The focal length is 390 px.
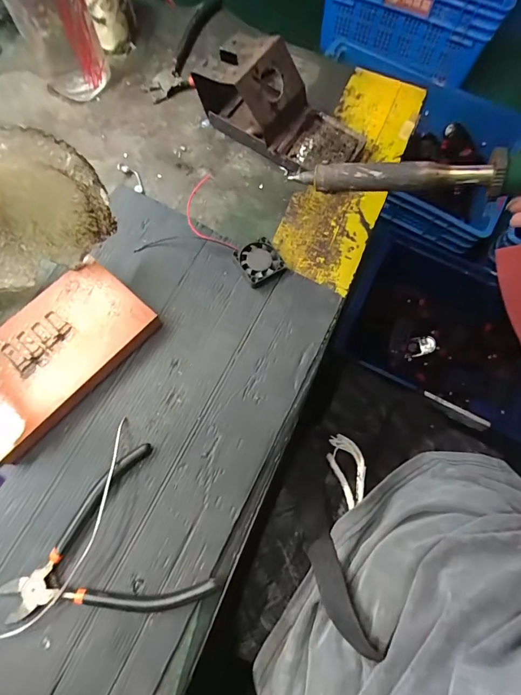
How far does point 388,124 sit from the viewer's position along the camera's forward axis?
439 millimetres

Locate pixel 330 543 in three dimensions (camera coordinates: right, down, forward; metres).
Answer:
(0.066, 0.183, 0.366)

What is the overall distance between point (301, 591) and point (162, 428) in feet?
0.639

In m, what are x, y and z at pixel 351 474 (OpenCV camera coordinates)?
(0.094, 0.131, 0.402)

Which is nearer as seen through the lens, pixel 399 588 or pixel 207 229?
pixel 399 588

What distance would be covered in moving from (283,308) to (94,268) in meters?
0.178

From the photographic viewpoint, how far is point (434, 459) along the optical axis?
0.459m

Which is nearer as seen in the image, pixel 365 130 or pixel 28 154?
pixel 28 154

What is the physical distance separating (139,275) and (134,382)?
0.105 m

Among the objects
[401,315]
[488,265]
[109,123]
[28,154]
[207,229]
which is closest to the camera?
[28,154]

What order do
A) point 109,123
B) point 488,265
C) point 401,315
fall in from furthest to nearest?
point 401,315 → point 488,265 → point 109,123

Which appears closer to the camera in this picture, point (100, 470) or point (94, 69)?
point (100, 470)

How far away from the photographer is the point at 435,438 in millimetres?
486

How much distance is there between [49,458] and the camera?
0.328m

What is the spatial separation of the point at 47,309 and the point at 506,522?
0.450 metres

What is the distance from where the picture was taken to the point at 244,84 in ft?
1.159

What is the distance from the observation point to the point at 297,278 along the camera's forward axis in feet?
1.253

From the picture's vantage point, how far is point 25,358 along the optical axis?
33.3 cm

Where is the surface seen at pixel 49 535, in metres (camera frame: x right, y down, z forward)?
(-0.168, 0.150, 0.311)

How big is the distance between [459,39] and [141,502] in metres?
1.401

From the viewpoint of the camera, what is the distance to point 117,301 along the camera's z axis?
0.347 m

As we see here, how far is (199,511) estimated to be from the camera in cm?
31.8

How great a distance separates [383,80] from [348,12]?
99.5cm
